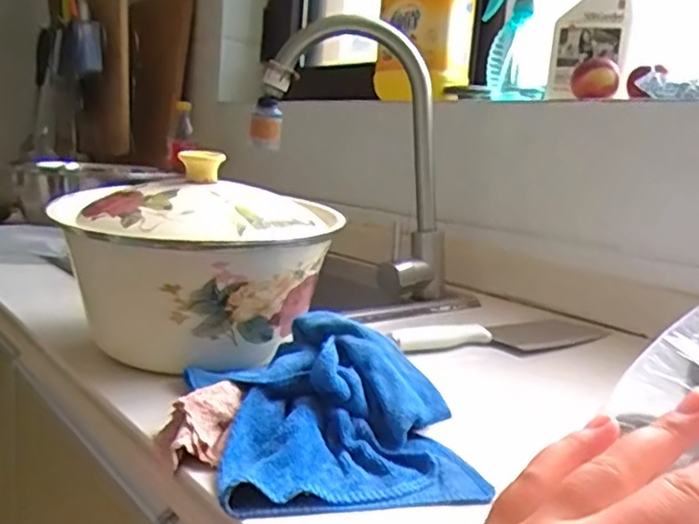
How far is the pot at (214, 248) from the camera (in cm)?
51.9
